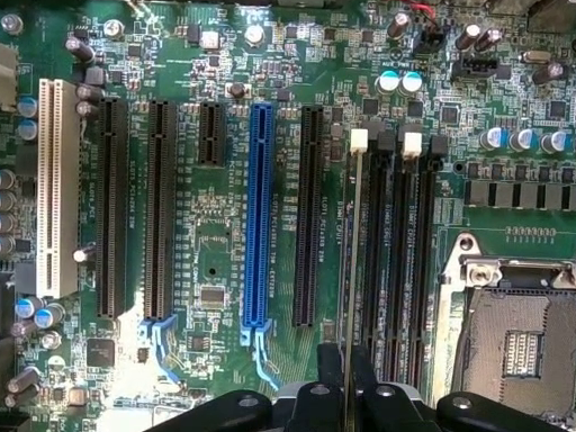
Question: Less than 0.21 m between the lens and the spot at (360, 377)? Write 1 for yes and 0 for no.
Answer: 1

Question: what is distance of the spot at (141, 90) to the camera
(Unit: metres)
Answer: 0.189 m.

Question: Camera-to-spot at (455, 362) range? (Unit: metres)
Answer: 0.186 m.

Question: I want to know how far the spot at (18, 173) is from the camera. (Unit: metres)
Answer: 0.188 m.

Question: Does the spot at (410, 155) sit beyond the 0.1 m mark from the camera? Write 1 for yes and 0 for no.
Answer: 1

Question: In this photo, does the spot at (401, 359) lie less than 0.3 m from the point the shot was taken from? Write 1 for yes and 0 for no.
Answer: 1

